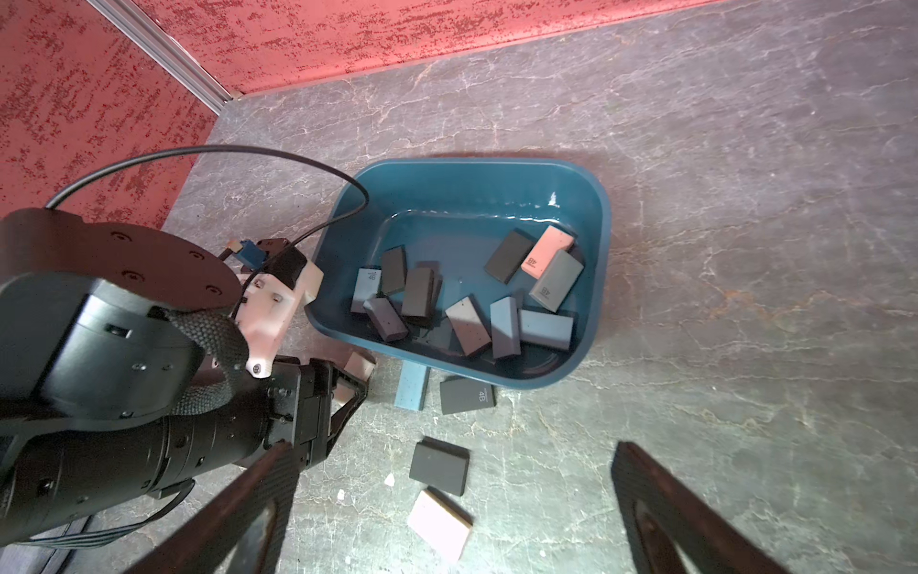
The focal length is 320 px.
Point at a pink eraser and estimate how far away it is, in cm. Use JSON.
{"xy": [556, 240], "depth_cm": 28.3}
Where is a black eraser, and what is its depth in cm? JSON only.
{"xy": [505, 261], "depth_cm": 29.3}
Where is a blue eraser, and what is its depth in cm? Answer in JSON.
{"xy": [412, 381], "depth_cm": 28.5}
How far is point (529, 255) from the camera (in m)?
0.29
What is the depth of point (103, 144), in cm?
50.4
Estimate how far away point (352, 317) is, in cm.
32.4
